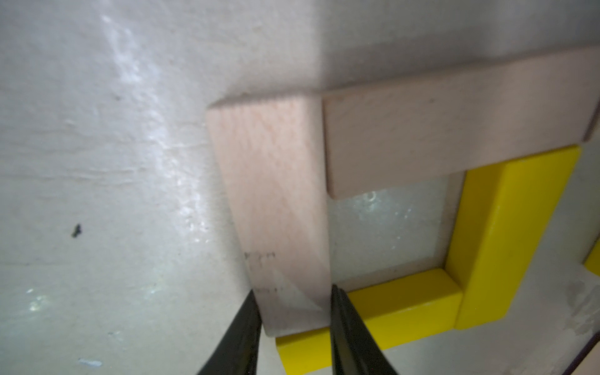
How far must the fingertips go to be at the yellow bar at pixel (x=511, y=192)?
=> I'd put it at 3.7 in.
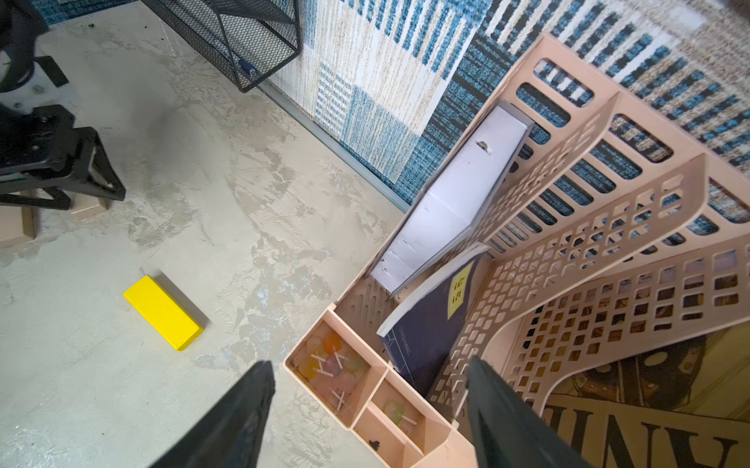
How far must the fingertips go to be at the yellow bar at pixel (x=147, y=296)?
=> I'd put it at 13.3 in.
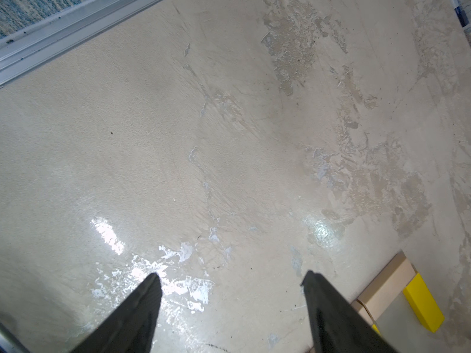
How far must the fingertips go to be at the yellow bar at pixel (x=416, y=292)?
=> I'd put it at 13.1 in.
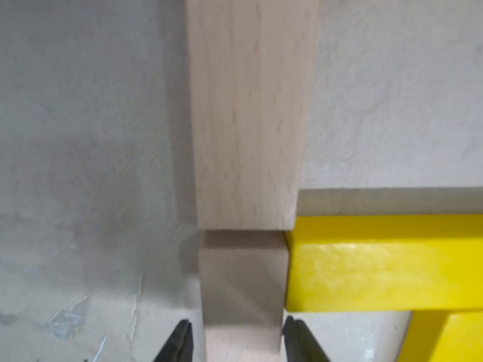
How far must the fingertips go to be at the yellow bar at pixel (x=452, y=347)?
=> I'd put it at 3.1 in.
